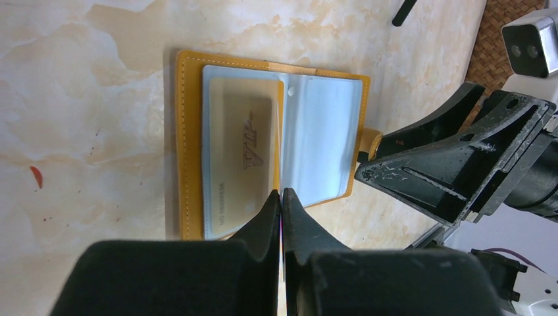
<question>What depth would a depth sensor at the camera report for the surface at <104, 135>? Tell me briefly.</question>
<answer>About 118 mm.</answer>
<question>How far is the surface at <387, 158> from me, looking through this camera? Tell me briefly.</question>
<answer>The surface at <387, 158> sits about 213 mm away.</answer>
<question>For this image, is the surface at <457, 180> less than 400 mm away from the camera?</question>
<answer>Yes.</answer>
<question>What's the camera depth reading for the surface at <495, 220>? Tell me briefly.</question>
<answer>Somewhere near 731 mm.</answer>
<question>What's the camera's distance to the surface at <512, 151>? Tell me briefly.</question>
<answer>It's roughly 186 mm from the lens.</answer>
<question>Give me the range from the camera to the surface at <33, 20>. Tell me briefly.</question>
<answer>95 mm or so.</answer>
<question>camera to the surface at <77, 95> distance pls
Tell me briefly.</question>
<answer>The surface at <77, 95> sits about 109 mm away.</answer>
